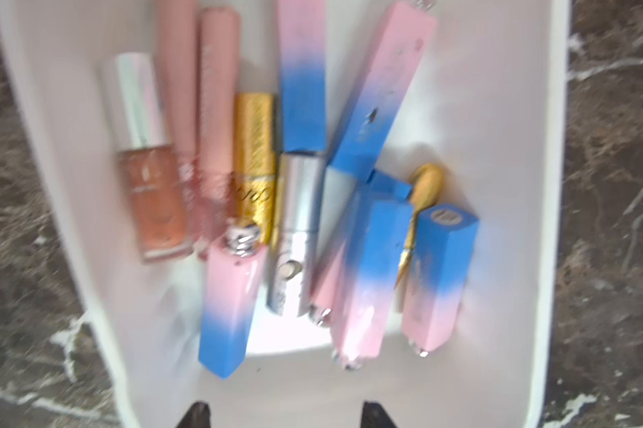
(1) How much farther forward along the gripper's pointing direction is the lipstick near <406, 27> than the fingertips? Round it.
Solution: Something like 4 inches.
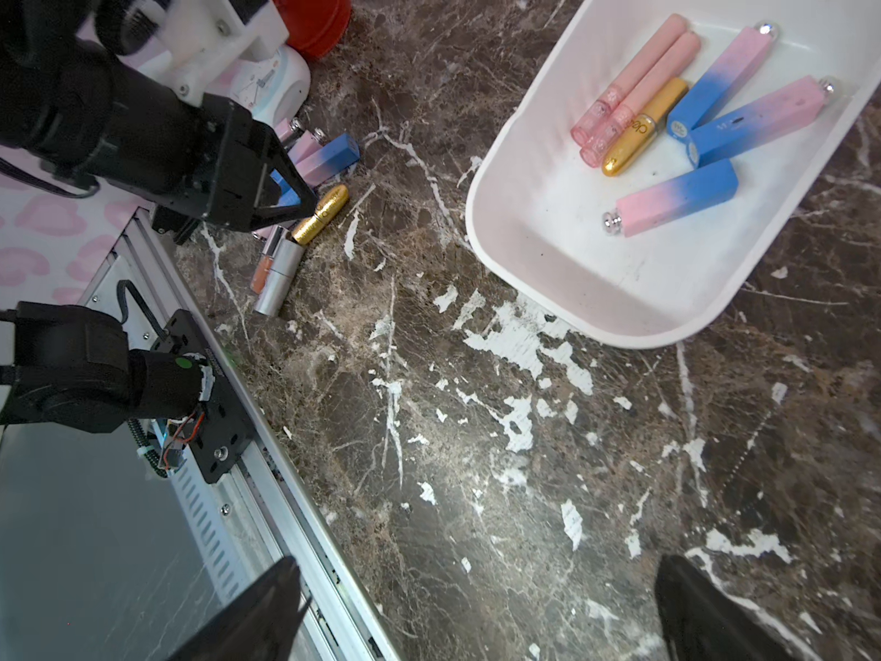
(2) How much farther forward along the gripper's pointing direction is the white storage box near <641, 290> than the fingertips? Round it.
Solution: Something like 7 inches.
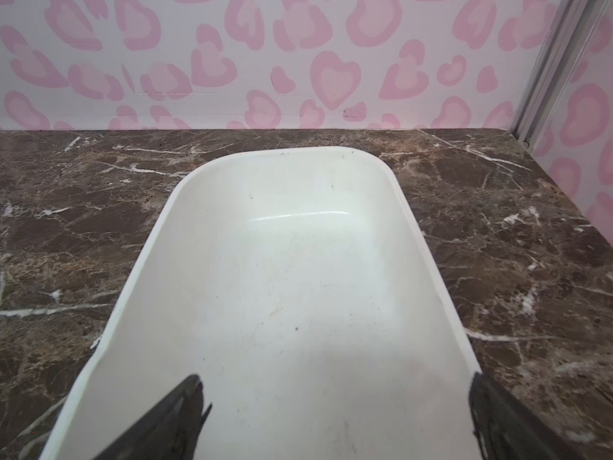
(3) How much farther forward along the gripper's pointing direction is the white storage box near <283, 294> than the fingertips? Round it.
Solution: Something like 4 inches.
